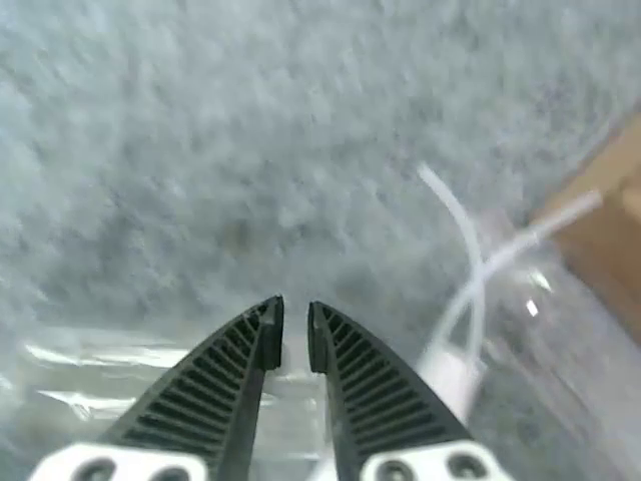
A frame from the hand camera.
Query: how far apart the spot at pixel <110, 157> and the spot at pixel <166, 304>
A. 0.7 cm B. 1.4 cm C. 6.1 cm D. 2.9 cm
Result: C
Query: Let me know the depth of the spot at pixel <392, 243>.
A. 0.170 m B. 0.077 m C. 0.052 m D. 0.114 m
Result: A
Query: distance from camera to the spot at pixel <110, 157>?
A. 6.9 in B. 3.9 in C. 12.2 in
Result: A
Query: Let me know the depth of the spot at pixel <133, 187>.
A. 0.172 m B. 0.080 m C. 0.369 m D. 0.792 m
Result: A
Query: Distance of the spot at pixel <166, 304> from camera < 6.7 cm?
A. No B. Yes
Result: A
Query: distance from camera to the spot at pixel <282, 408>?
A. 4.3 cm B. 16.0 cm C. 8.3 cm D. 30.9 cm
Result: B
